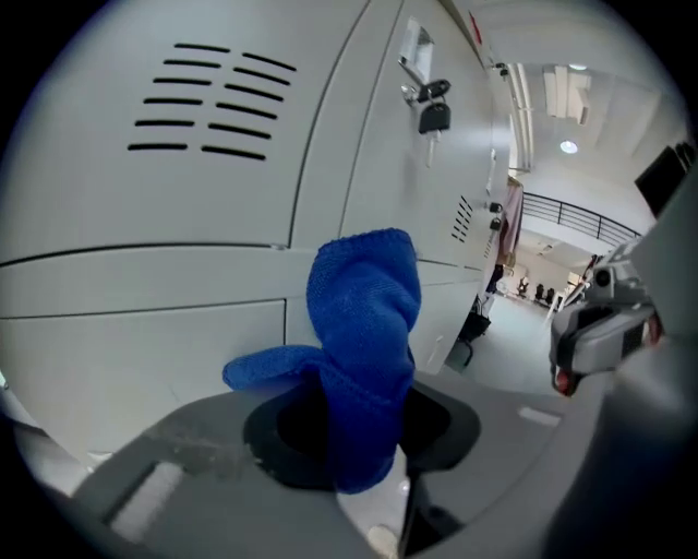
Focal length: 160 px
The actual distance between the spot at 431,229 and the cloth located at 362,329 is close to 14.4 centimeters.
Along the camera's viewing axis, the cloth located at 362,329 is 7.0 centimeters out.
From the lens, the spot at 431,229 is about 16.2 centimeters away.
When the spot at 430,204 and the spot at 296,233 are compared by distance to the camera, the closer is the spot at 296,233.
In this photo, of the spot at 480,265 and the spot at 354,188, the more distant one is the spot at 480,265.
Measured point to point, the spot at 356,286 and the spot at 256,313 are 5.7 centimeters apart.
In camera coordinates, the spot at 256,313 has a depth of 8.3 centimeters.
